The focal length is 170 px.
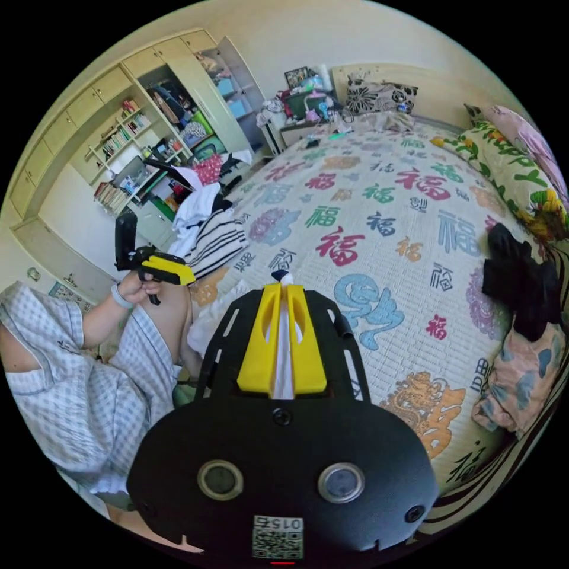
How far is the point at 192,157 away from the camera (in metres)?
1.20

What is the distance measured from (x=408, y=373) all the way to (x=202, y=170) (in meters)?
1.59

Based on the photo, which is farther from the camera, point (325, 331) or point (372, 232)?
point (372, 232)

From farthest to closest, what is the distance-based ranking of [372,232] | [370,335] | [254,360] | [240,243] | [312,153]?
1. [312,153]
2. [240,243]
3. [372,232]
4. [370,335]
5. [254,360]

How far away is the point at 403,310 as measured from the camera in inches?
11.25

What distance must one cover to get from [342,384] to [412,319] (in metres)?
0.31

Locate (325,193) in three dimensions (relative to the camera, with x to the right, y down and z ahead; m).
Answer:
(0.147, -0.347, 0.543)

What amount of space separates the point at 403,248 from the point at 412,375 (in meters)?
0.28

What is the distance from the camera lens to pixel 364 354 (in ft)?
0.92

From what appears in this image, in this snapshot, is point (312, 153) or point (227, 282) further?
point (312, 153)

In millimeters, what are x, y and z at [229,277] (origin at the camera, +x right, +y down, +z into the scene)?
(-178, -38, 511)

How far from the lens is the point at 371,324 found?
0.986ft

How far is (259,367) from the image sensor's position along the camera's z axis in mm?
65

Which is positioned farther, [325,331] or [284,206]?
[284,206]

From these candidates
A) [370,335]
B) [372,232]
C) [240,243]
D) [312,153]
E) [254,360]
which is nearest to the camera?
[254,360]

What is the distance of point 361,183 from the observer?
1.642 ft

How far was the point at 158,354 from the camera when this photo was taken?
38.5 centimetres

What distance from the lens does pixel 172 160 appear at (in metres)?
1.48

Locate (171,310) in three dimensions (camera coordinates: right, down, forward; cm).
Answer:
(-36.5, 6.8, 46.2)

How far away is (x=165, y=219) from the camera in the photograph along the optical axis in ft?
5.89

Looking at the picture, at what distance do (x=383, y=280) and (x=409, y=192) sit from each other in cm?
36.4

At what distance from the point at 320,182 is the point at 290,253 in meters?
0.37

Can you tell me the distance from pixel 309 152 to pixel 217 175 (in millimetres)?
682
